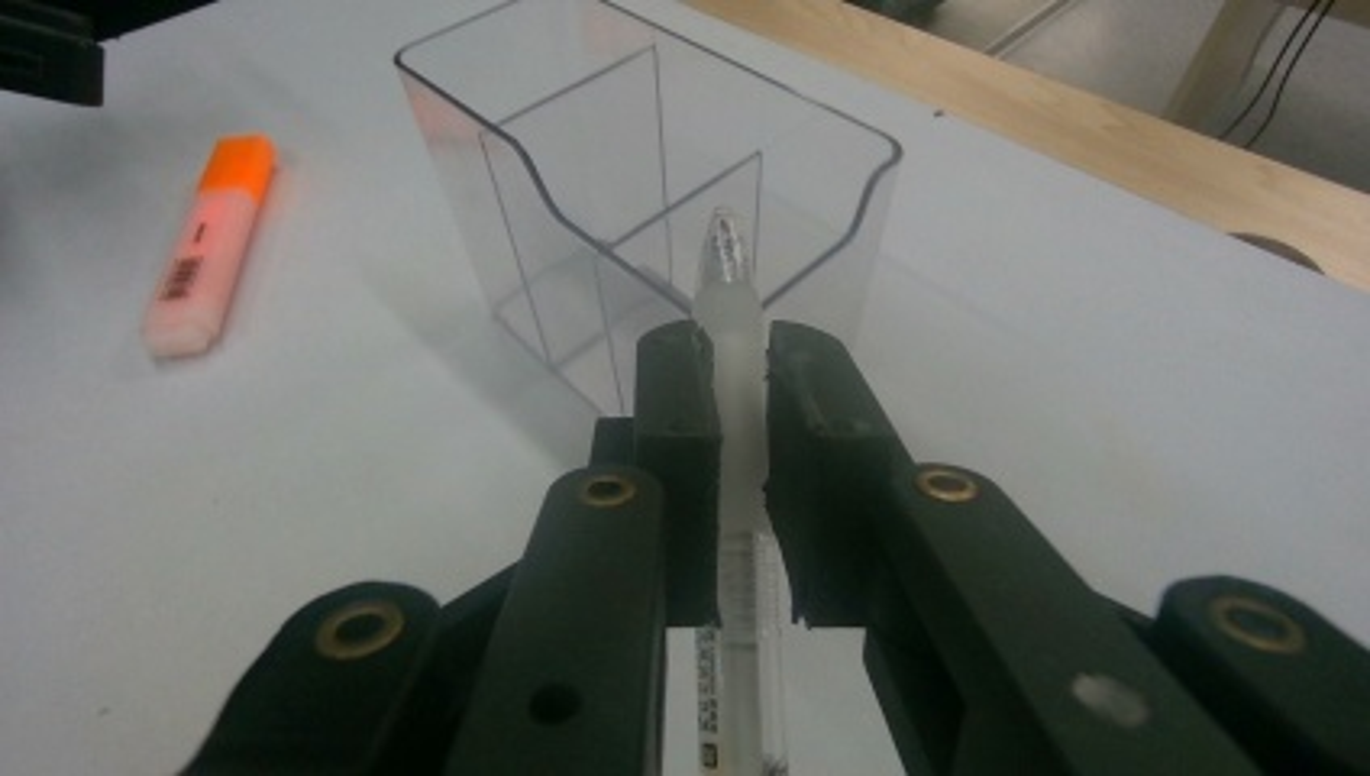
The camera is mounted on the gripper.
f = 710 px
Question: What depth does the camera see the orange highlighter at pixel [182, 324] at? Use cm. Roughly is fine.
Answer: 25 cm

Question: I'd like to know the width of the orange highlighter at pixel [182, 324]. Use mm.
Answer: 24 mm

